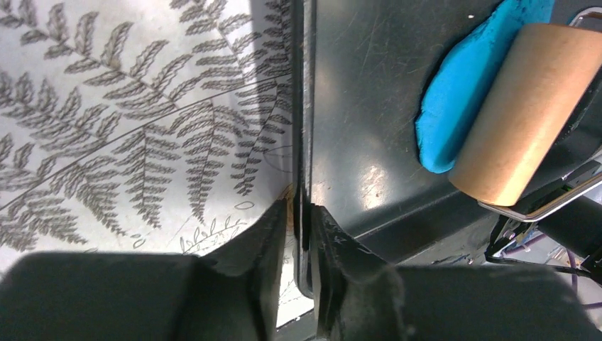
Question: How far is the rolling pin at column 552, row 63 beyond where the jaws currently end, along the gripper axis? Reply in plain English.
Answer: 53 millimetres forward.

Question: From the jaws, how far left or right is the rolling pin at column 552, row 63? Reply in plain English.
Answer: Just about 123 millimetres right.

